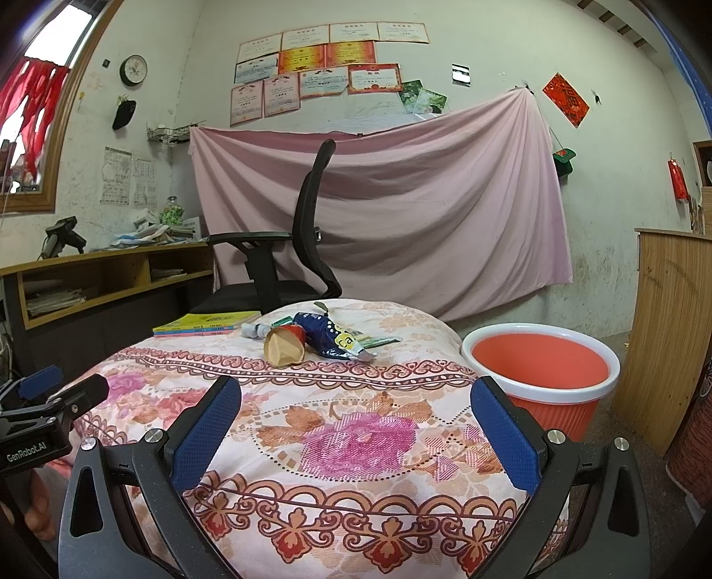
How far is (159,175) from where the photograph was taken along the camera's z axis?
1.149m

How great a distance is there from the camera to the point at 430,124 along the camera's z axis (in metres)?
1.101

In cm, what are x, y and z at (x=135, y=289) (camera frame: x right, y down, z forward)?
(-74.0, -2.6, 71.5)

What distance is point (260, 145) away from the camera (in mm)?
1145

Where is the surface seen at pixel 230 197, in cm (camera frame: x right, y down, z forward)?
(-59.8, -48.6, 117.8)

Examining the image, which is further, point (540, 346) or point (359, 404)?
point (540, 346)

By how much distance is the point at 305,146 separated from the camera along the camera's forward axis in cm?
114.5

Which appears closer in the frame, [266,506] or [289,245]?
[266,506]

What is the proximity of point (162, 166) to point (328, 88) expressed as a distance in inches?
40.70

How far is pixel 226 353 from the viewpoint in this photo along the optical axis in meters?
0.339

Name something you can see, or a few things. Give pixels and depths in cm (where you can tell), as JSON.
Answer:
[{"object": "green scrap", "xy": [376, 342], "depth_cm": 35.7}, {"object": "wooden cabinet", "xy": [672, 321]}, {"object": "grey crumpled wrapper", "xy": [256, 331], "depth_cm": 39.6}, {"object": "blue snack wrapper", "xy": [332, 336], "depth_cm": 30.3}, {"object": "crushed paper cup", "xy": [285, 346], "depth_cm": 30.8}]

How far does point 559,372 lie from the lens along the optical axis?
40.5 centimetres

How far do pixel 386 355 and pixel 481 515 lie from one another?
227 mm

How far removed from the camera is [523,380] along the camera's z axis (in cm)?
45.8

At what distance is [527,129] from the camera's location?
1047 mm

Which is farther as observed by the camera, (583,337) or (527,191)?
(527,191)

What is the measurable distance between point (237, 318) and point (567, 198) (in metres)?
1.707

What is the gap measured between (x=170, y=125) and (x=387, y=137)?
4.353 ft
